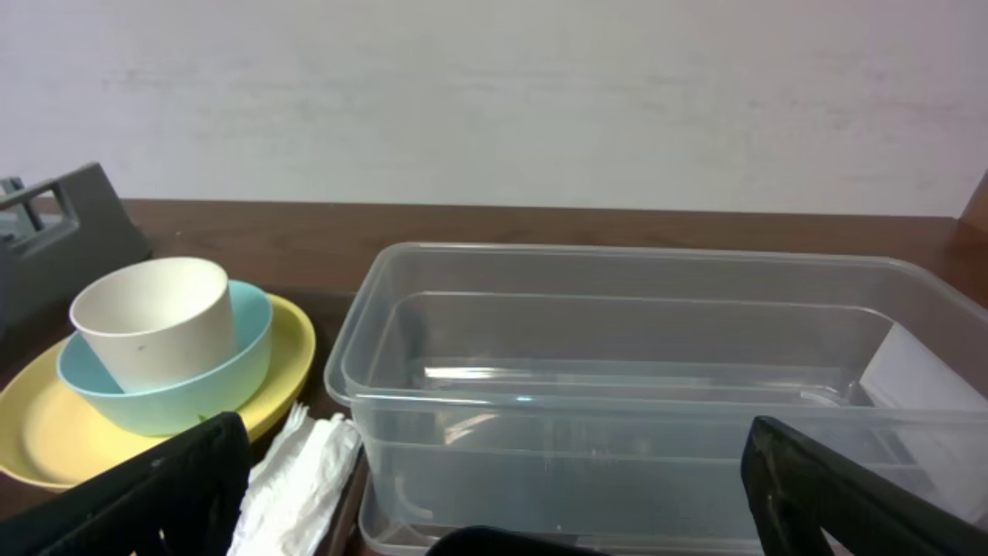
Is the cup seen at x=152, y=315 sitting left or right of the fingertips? left
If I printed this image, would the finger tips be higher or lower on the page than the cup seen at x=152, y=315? lower
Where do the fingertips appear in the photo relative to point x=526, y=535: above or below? above
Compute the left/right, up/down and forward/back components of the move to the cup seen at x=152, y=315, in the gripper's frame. left: 22.1 centimeters, then down: 8.7 centimeters, then forward: 21.0 centimeters
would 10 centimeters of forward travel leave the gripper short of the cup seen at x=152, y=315 yes
